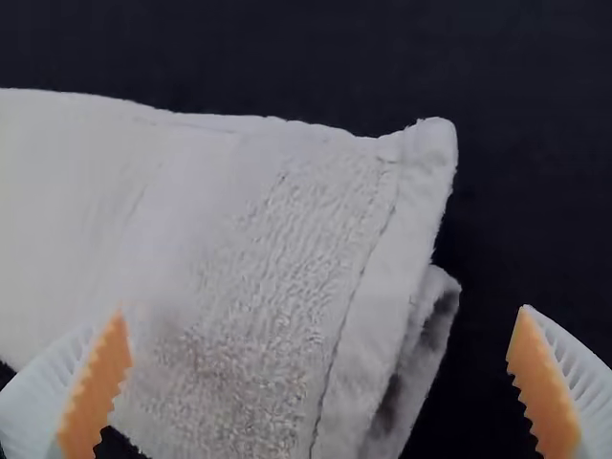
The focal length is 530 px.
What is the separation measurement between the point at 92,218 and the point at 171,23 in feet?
0.328

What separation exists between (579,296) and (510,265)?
2.3 cm

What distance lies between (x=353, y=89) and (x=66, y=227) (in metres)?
0.111

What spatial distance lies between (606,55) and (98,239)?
0.619ft

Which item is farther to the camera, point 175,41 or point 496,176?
point 175,41

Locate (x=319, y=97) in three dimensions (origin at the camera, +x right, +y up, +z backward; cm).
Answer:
(0.2, 4.8, -17.2)

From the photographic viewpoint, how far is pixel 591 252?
13.2cm

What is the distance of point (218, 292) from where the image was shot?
135 mm

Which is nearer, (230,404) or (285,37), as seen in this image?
(230,404)

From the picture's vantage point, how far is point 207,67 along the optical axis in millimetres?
192

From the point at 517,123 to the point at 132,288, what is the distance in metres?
0.127

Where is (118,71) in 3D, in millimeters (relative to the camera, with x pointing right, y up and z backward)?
(-86, 75, -208)

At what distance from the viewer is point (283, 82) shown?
179 millimetres

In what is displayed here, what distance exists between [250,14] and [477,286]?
0.458 feet

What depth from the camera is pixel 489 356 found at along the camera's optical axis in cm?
13.1

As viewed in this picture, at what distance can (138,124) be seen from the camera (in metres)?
0.176

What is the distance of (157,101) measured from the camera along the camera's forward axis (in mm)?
193

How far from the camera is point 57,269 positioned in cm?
16.2

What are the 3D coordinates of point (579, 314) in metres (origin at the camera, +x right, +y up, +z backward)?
(0.074, -0.020, -0.127)

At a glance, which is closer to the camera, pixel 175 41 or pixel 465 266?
pixel 465 266

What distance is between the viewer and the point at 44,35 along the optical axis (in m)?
0.243
